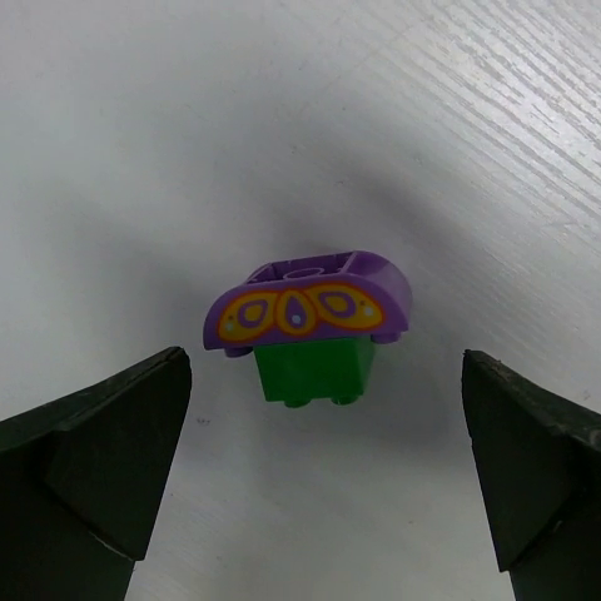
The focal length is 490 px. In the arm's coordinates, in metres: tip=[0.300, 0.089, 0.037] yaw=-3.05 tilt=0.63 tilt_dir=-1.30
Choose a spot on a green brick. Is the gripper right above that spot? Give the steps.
Green brick: at (298, 372)
Where the gripper would land: (323, 360)
Error right in the image ≈ -0.007 m
Error up in the image ≈ -0.004 m
Image right, in the arm's axes = (cos(yaw), sin(yaw)) = (cos(-3.05), sin(-3.05)) = (-0.996, -0.091)
Image up, in the arm's axes = (-sin(yaw), cos(yaw)) = (0.091, -0.996)
Move = error right × image right + error up × image up = -0.007 × (-0.996, -0.091) + (-0.004) × (0.091, -0.996) = (0.007, 0.005) m
New position = tip + move = (0.300, 0.089) + (0.007, 0.005) = (0.307, 0.094) m
Distance to move = √(0.007² + 0.005²) = 0.009 m
Lined up (within 0.02 m)? 0.009 < 0.02, so yes
